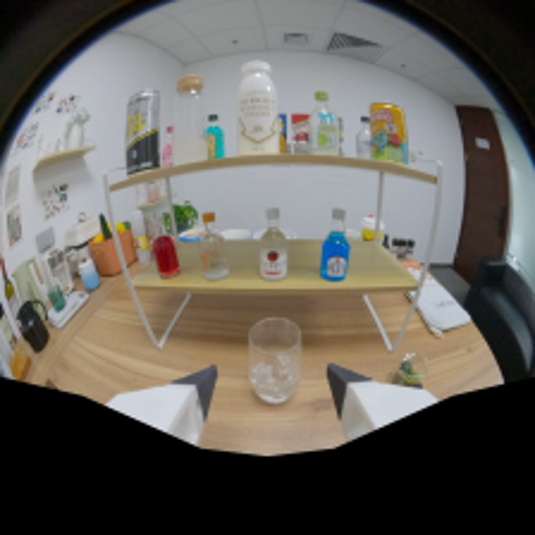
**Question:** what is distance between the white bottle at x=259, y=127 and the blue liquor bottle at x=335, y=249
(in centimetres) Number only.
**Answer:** 18

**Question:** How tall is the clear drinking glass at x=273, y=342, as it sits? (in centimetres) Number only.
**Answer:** 13

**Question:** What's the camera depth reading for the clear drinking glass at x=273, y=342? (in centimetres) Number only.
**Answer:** 28

